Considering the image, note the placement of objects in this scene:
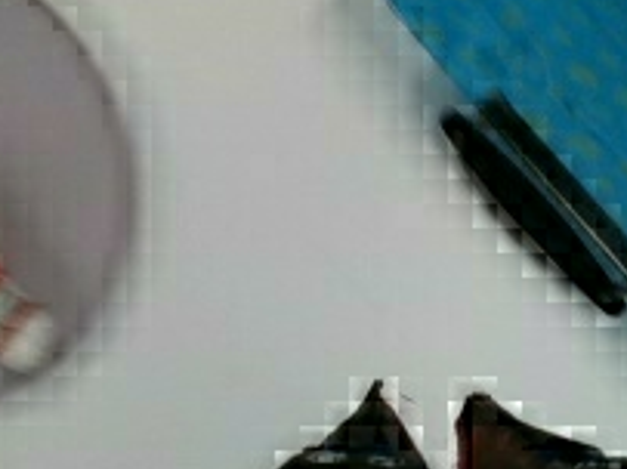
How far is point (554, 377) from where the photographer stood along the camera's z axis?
50.7 cm

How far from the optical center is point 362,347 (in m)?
0.50

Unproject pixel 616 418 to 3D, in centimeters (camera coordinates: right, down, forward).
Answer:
(15.8, 9.7, 50.9)

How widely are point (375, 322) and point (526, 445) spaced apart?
34.9 cm

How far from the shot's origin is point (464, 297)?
0.50 meters

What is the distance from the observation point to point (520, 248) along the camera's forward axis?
0.51m

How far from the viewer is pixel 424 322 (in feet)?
1.65

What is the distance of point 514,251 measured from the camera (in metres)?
0.51

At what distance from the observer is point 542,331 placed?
1.661 feet

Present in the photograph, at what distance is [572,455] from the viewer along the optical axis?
0.15m

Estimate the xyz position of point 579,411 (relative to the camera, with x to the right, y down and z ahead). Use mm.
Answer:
(139, 93, 508)

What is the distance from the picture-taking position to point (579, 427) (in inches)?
19.99

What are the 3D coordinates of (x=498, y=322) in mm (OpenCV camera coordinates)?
(97, 46, 505)
